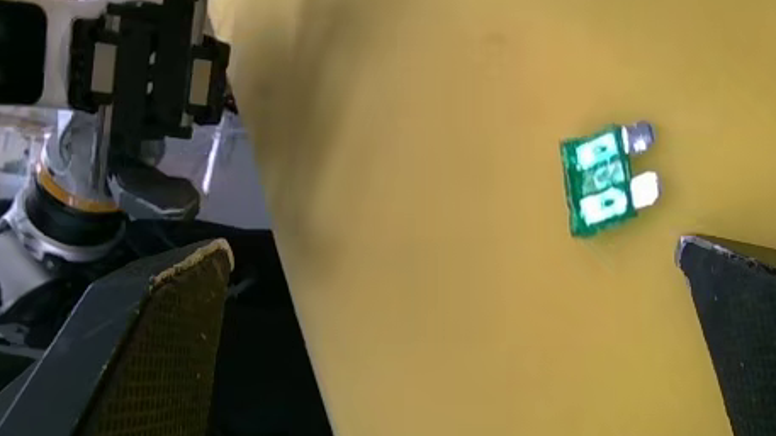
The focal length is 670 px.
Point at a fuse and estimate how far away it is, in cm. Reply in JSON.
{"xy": [607, 195], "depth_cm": 12.3}
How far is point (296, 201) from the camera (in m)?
0.27
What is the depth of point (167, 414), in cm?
7.4
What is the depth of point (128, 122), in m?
0.26
